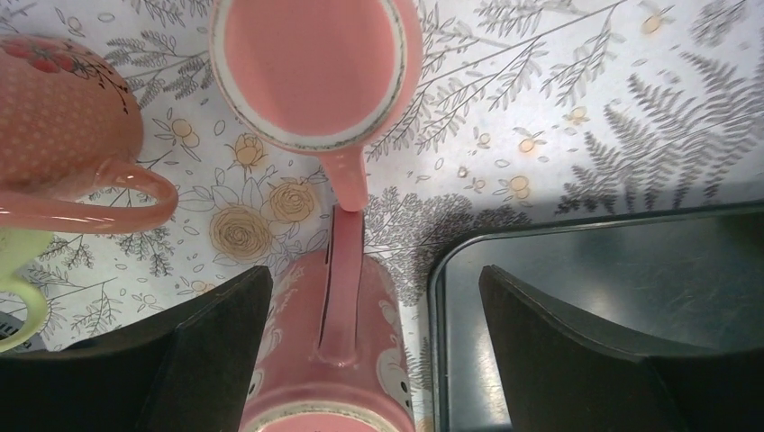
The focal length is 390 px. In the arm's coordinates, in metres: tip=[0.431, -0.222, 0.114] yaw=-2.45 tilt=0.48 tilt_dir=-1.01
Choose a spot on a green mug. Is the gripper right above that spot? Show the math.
Green mug: pixel (24, 243)
Spot straight below the gripper: (369, 189)
Offset right in the image ≈ -0.198 m
Offset up in the image ≈ -0.024 m
Image right, in the arm's axes = (cos(yaw), sin(yaw)) = (cos(-2.45), sin(-2.45)) = (-0.770, -0.638)
Image up, in the arm's axes = (-sin(yaw), cos(yaw)) = (0.638, -0.770)
Move = offset right · image right + offset up · image up = -0.198 · (-0.770, -0.638) + (-0.024) · (0.638, -0.770) = (0.137, 0.145) m
Goal = tip + move = (0.431, -0.222) + (0.137, 0.145) = (0.568, -0.077) m
Length of the move = √(0.137² + 0.145²) = 0.199 m
Lined up (within 0.02 m)? 0.199 ≥ 0.02, so no
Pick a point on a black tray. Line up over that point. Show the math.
Black tray: pixel (661, 270)
Spot straight below the gripper: (369, 189)
Offset right in the image ≈ 0.209 m
Offset up in the image ≈ -0.063 m
Image right, in the arm's axes = (cos(yaw), sin(yaw)) = (cos(-2.45), sin(-2.45)) = (-0.770, -0.638)
Image up, in the arm's axes = (-sin(yaw), cos(yaw)) = (0.638, -0.770)
Move = offset right · image right + offset up · image up = 0.209 · (-0.770, -0.638) + (-0.063) · (0.638, -0.770) = (-0.201, -0.085) m
Goal = tip + move = (0.431, -0.222) + (-0.201, -0.085) = (0.230, -0.307) m
Length of the move = √((-0.201)² + (-0.085)²) = 0.218 m
Lined up before the move (within 0.02 m)? 0.218 ≥ 0.02, so no
